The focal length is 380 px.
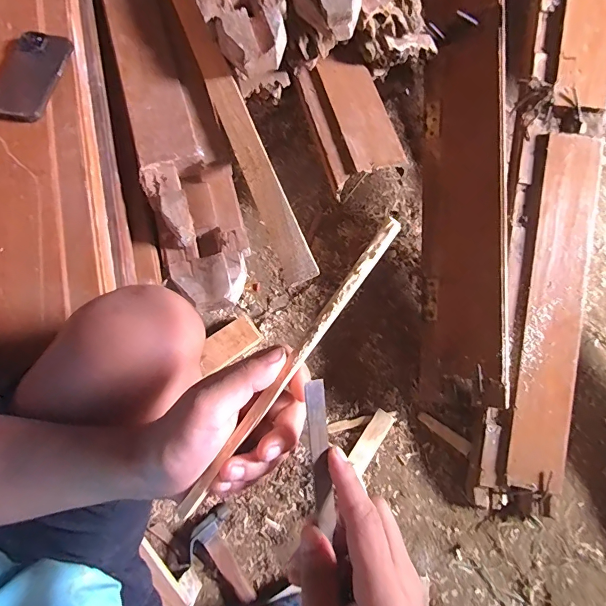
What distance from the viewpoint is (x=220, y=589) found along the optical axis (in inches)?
24.90

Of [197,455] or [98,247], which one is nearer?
[197,455]

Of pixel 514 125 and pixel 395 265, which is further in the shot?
pixel 395 265

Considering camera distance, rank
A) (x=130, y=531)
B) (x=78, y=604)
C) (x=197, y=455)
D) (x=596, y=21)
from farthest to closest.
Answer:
1. (x=596, y=21)
2. (x=130, y=531)
3. (x=78, y=604)
4. (x=197, y=455)

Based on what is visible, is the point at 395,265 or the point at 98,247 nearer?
the point at 98,247

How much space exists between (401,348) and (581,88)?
21.68 inches

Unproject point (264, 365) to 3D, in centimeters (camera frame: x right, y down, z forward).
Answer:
(-2.3, 3.8, 23.3)

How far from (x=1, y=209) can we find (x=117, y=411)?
1.254ft

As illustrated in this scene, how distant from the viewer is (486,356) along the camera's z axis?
2.026 ft

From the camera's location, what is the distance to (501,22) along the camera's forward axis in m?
0.678

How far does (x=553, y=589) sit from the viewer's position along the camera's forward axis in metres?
0.642

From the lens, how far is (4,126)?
52.8 cm

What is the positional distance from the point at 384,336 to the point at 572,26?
2.123ft

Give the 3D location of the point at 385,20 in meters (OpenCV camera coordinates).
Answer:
(0.146, -0.497, 0.677)

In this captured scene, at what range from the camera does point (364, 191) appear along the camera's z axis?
2.930 ft

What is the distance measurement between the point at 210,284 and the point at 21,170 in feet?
0.921

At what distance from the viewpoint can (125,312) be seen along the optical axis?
0.968 ft

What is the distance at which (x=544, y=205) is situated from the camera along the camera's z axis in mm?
664

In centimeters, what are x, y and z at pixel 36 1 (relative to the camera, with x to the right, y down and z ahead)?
(-42.0, -47.4, 60.6)

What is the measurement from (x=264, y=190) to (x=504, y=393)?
1.574 ft

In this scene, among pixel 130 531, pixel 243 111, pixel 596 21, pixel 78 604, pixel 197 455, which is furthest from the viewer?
pixel 596 21

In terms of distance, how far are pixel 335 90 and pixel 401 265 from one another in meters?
0.371

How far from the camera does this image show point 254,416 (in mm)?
242
